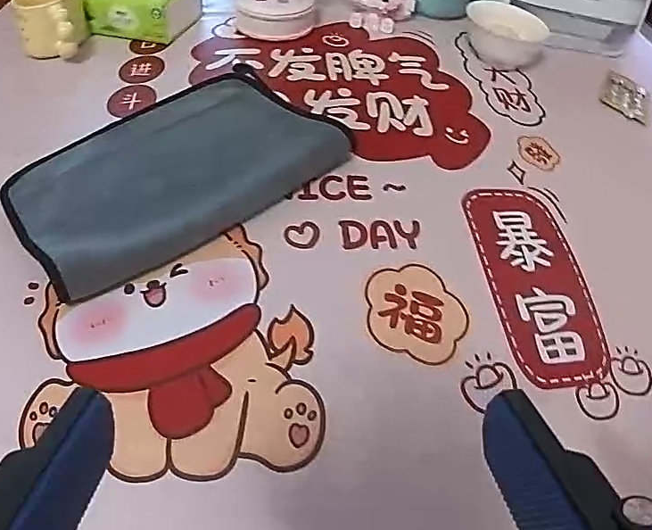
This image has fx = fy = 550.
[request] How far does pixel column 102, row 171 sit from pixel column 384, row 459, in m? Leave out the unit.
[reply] 0.351
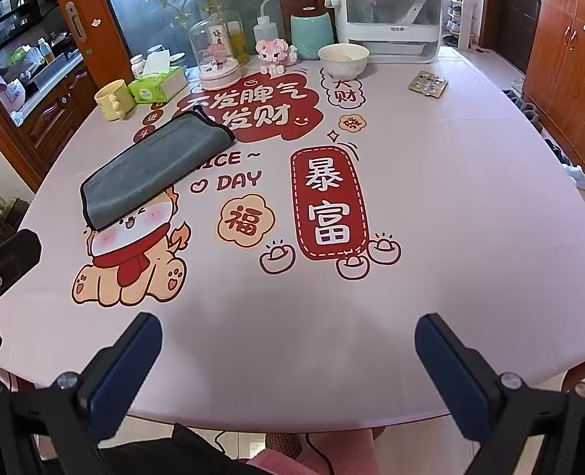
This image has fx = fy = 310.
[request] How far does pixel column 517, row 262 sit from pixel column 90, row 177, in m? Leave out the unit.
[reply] 0.771
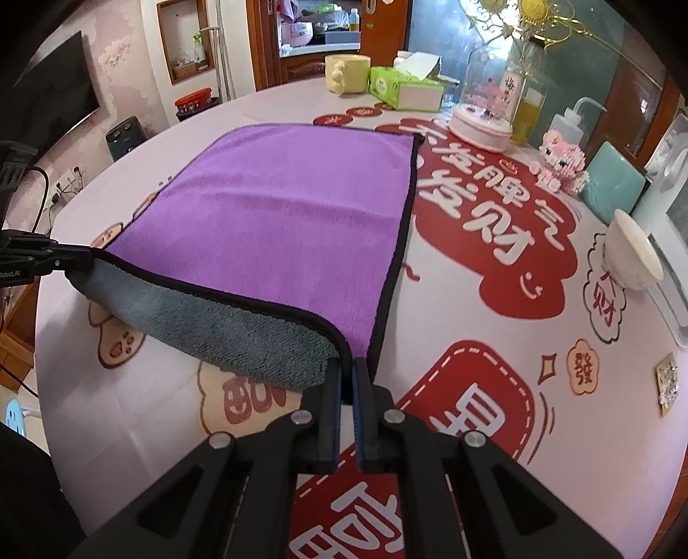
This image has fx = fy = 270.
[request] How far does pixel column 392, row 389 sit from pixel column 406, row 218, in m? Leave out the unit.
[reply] 0.147
